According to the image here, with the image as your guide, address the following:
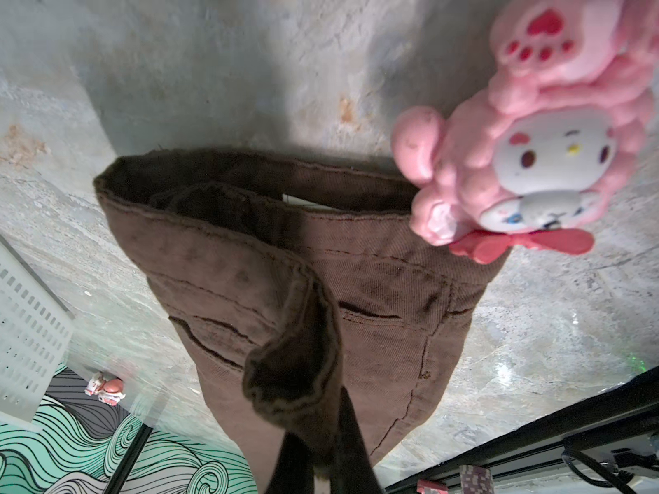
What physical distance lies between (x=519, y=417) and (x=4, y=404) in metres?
0.469

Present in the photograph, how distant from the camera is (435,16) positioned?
3.35 inches

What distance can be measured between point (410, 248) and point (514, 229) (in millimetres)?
51

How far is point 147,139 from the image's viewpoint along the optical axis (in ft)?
0.450

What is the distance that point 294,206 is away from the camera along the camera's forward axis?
0.132 metres

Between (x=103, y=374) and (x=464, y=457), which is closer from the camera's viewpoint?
(x=464, y=457)

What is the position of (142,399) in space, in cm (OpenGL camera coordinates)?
(-41.5, -31.5, -60.1)

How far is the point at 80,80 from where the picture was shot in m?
0.123

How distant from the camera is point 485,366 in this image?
0.700 feet

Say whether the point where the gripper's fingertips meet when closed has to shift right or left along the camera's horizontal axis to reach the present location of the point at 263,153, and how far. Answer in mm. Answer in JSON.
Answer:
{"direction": "left", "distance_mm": 27}

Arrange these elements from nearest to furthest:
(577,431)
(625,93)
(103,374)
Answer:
(625,93) → (577,431) → (103,374)

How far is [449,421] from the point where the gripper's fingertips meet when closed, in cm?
27.5

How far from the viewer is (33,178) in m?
0.176

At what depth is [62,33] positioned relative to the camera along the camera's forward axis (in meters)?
0.110

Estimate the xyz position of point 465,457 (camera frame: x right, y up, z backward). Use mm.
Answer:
(181, -265, -381)

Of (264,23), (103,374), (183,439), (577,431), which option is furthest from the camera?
(183,439)

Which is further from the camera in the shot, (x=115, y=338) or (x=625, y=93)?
(x=115, y=338)

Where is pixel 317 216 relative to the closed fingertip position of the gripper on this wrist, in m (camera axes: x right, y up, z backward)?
(-0.001, 0.063, -0.033)

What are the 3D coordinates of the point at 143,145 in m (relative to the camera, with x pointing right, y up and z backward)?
(-0.097, 0.050, -0.140)

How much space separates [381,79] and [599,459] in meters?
0.352

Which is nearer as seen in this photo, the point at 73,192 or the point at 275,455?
the point at 73,192

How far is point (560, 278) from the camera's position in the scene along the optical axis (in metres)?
0.144

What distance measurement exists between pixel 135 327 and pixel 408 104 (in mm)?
362

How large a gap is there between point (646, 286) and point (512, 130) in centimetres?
13.2

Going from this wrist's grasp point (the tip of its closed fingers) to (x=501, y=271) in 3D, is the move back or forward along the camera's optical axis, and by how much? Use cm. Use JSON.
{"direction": "forward", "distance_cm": 5.3}

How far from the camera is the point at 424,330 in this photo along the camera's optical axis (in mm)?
166

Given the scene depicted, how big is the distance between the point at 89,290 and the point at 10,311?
0.058 metres
